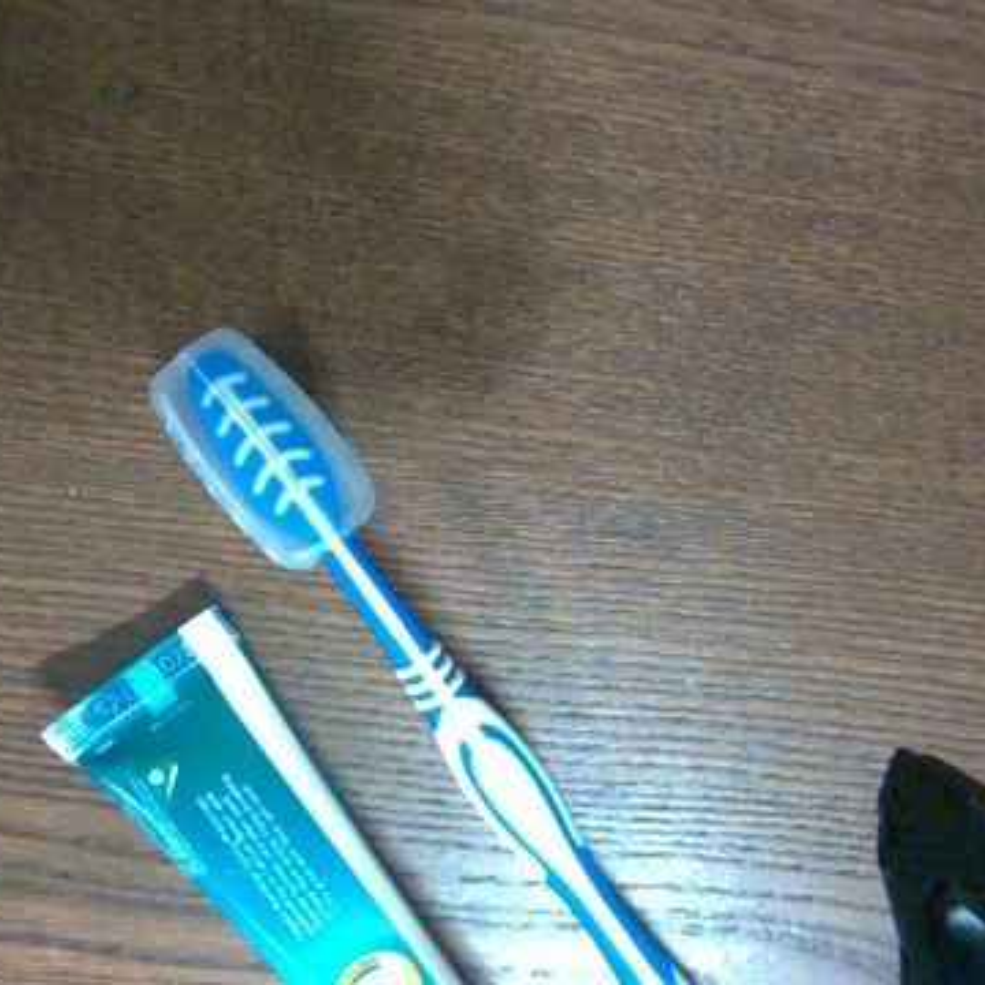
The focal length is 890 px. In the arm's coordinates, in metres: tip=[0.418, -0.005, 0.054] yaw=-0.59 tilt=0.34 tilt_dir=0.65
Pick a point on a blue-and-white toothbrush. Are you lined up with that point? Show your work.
Blue-and-white toothbrush: pixel (266, 452)
Spot straight below the gripper: (349, 651)
Gap right in the image ≈ -0.013 m
Gap up in the image ≈ 0.036 m
Image right, in the arm's axes = (cos(yaw), sin(yaw)) = (cos(-0.59), sin(-0.59)) = (0.831, -0.556)
Image up, in the arm's axes = (-sin(yaw), cos(yaw)) = (0.556, 0.831)
Move = gap right · image right + gap up · image up = -0.013 · (0.831, -0.556) + 0.036 · (0.556, 0.831) = (0.009, 0.037) m
New position = tip + move = (0.418, -0.005) + (0.009, 0.037) = (0.427, 0.032) m
Length of the move = √(0.009² + 0.037²) = 0.038 m
Lined up (within 0.02 m)? 0.038 ≥ 0.02, so no
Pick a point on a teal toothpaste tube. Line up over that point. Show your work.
Teal toothpaste tube: pixel (181, 740)
Spot straight below the gripper: (349, 651)
Gap right in the image ≈ -0.028 m
Gap up in the image ≈ -0.013 m
Image right, in the arm's axes = (cos(yaw), sin(yaw)) = (cos(-0.59), sin(-0.59)) = (0.831, -0.556)
Image up, in the arm's axes = (-sin(yaw), cos(yaw)) = (0.556, 0.831)
Move = gap right · image right + gap up · image up = -0.028 · (0.831, -0.556) + (-0.013) · (0.556, 0.831) = (-0.030, 0.005) m
New position = tip + move = (0.418, -0.005) + (-0.030, 0.005) = (0.388, 0.000) m
Length of the move = √((-0.030)² + 0.005²) = 0.030 m
Lined up before the move (within 0.02 m)? 0.030 ≥ 0.02, so no
